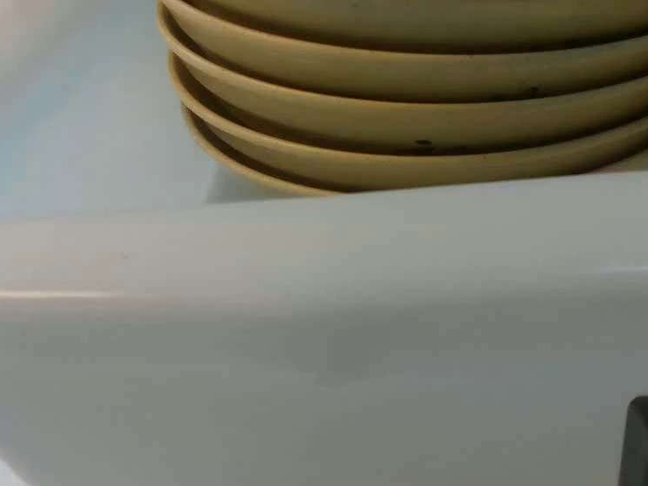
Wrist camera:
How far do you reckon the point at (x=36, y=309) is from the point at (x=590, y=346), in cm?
9.8 cm.

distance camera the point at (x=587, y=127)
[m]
0.237 m.

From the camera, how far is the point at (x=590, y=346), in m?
0.133 m.

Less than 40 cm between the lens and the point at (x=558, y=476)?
Yep.

